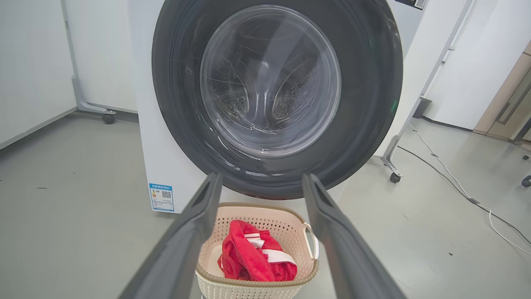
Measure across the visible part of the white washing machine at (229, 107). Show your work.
Physical size ≈ 55.0 cm
Edge pixels: (137, 107), (396, 107)
Apparent size = 396 - 137 = 259 px
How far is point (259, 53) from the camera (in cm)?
45.5
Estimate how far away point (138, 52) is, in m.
0.420
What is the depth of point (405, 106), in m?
1.106
